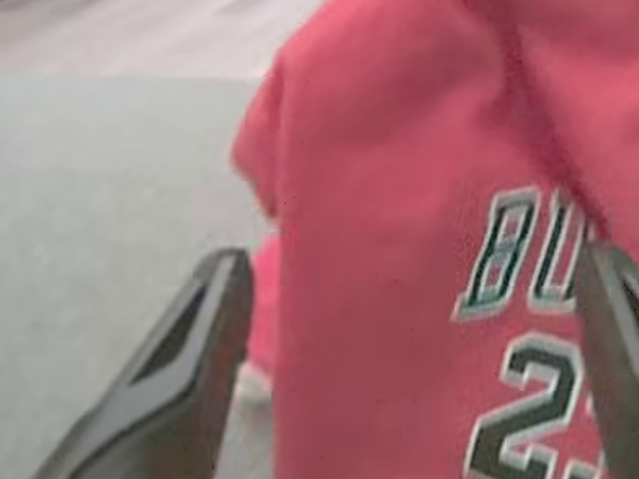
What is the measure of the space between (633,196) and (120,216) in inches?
9.47

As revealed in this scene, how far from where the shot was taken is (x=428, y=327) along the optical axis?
15.5 cm

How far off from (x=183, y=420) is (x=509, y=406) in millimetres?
81

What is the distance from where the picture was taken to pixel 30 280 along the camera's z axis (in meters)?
0.311

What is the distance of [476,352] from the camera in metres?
0.154

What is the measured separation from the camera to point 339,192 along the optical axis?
152 mm

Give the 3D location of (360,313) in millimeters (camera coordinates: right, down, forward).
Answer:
(8, 14, 156)

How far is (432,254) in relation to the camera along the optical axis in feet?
0.498

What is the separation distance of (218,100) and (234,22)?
55.74 inches

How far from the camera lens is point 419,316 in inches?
6.09

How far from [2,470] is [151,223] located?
12.3 cm

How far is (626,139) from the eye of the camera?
14.1cm

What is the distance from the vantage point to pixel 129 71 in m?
1.639

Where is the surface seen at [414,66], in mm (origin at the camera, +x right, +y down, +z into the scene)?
(18, -32, 149)

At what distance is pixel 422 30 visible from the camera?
147 millimetres

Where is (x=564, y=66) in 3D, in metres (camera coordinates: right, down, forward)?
(0.046, -0.032, 0.146)
